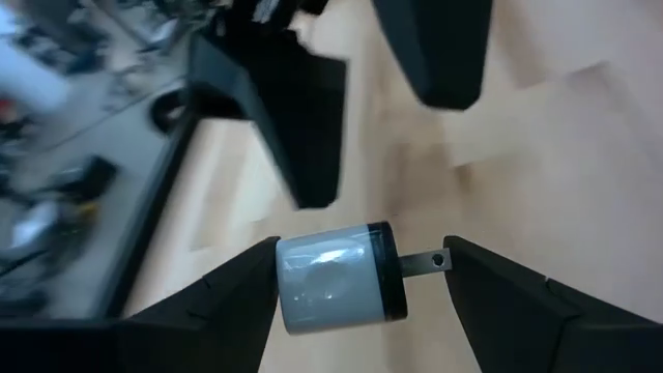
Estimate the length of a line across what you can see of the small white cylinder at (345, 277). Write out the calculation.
Physical size: about 5.1 cm
Edge pixels: (278, 287), (450, 262)
Apparent size = sqrt((450 - 278)^2 + (287 - 262)^2) = 174 px
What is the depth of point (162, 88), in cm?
333.2
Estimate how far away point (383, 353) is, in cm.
16.0
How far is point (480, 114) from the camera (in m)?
0.207
